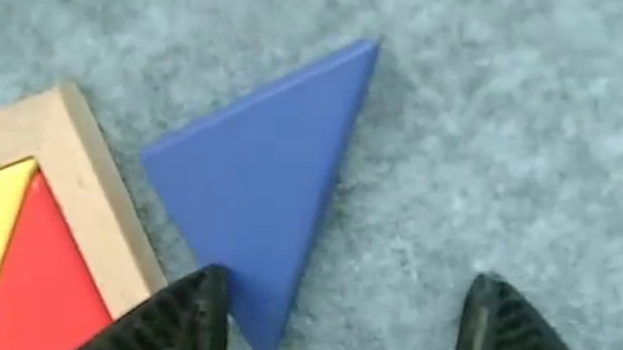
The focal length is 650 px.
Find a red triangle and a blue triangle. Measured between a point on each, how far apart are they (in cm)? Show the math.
Red triangle: pixel (45, 309), depth ≈ 12.2 cm
Blue triangle: pixel (243, 180), depth ≈ 11.0 cm
Gap across the image ≈ 4.5 cm
Depth gap = 12.2 − 11.0 = 1.2 cm
Total distance = √(gap across the image² + depth gap²) = √(4.5² + 1.2²) = 4.7 cm
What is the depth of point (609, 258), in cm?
11.3
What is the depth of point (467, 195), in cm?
11.4
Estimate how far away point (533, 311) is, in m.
0.102
